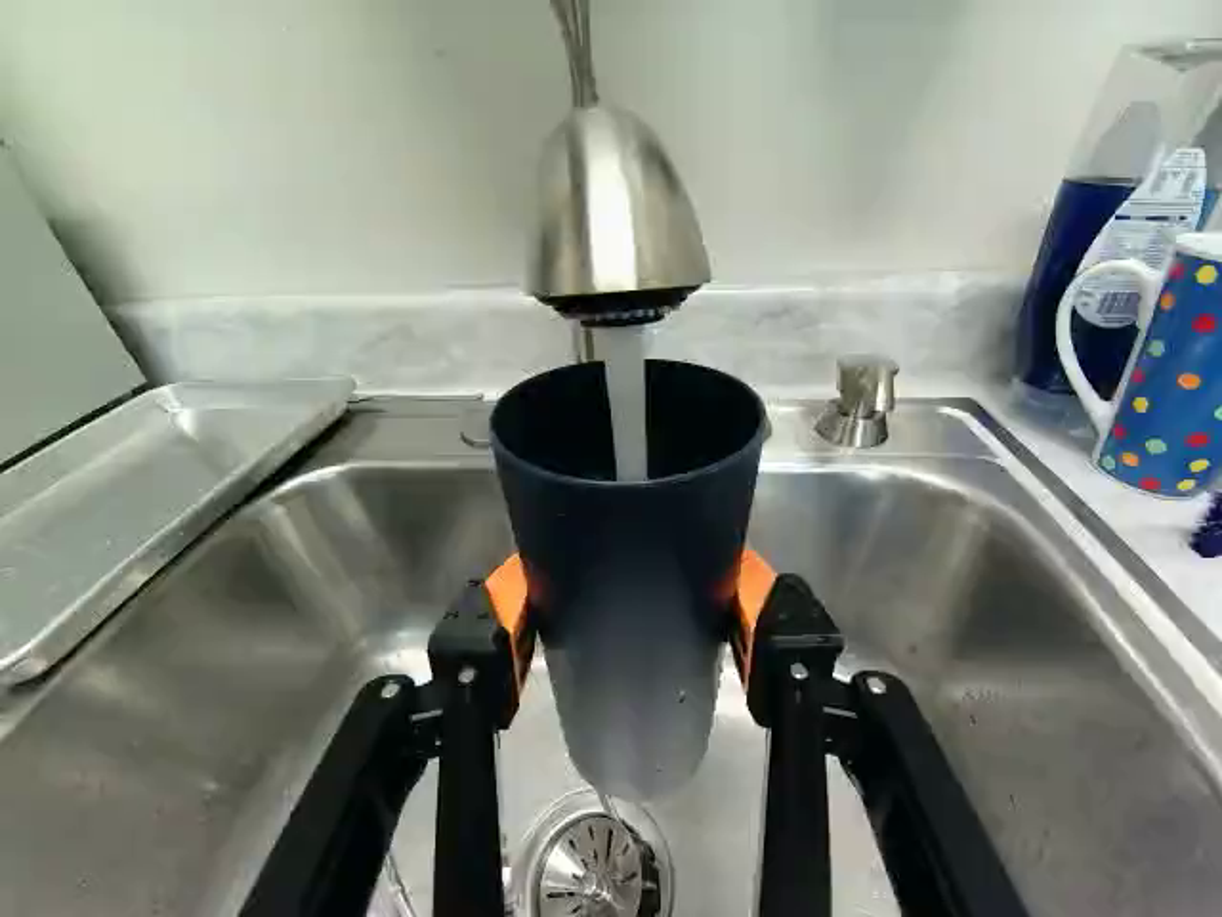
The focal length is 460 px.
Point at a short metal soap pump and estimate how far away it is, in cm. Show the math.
Pixel: (860, 402)
Edge pixels: (848, 445), (865, 355)
Size in pixels = sqrt((865 - 848)**2 + (445 - 355)**2) = 92 px
Physical size ~ 6.7 cm
Depth = focal length * physical size / size in pixels = 460 * 6.7 / 92 = 33.5 cm
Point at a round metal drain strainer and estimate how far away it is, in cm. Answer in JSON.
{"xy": [589, 870], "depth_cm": 32.5}
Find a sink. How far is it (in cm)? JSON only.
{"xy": [936, 575], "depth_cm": 33.2}
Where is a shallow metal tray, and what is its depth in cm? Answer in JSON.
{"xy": [163, 497], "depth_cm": 35.9}
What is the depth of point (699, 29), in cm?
31.6
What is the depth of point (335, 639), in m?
0.406
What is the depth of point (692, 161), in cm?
36.3
